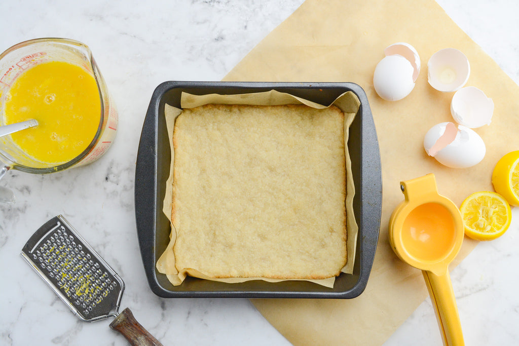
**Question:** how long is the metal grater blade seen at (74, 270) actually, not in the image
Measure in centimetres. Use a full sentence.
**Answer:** The longest side of the metal grater blade seen at (74, 270) is approximately 12.2 centimetres.

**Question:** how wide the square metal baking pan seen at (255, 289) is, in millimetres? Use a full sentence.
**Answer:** The width of the square metal baking pan seen at (255, 289) is 238 millimetres.

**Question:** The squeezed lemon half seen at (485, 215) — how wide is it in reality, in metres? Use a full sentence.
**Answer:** Edge to edge, the squeezed lemon half seen at (485, 215) spans 0.052 metres.

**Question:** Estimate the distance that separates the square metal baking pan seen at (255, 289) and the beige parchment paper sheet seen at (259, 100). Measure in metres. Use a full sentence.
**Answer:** The vector from the square metal baking pan seen at (255, 289) to the beige parchment paper sheet seen at (259, 100) has a length of 0.187 metres.

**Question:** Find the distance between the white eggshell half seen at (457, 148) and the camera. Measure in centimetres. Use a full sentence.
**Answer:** The white eggshell half seen at (457, 148) appears at a camera distance of 45.4 centimetres.

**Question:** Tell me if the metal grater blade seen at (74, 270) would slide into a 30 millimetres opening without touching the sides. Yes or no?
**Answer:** no

